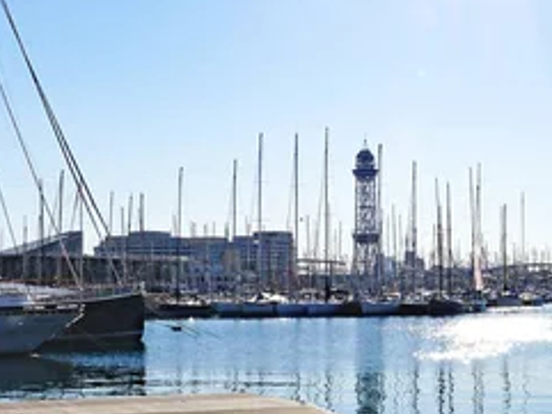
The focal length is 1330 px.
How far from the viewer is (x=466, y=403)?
119 ft

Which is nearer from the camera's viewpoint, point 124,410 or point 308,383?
point 124,410

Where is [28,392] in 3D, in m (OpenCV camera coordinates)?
(-7.81, 5.90, 42.85)

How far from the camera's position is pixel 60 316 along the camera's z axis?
6028cm

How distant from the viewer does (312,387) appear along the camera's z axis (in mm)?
44456

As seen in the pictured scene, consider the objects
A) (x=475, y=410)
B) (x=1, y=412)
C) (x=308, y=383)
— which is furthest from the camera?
(x=308, y=383)

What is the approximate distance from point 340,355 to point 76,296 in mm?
14993

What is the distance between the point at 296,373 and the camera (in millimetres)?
51515

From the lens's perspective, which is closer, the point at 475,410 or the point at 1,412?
the point at 1,412

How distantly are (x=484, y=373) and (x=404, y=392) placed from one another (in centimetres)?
810

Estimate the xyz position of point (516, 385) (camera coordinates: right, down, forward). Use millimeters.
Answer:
(7770, 5783, 42353)

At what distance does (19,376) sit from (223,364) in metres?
11.4

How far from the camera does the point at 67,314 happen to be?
6156 cm

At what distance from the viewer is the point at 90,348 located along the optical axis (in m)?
68.1

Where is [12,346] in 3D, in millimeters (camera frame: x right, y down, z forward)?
(-11268, 6025, 58175)

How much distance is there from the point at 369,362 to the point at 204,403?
93.8 ft

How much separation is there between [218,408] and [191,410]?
63 cm

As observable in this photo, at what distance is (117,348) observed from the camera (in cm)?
6889

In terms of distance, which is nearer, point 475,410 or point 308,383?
point 475,410

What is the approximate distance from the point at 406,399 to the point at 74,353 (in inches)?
1194

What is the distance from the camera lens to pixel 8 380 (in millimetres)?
47730

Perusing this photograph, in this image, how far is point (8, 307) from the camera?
202ft

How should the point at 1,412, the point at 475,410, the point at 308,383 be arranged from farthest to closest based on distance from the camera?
the point at 308,383 > the point at 475,410 > the point at 1,412
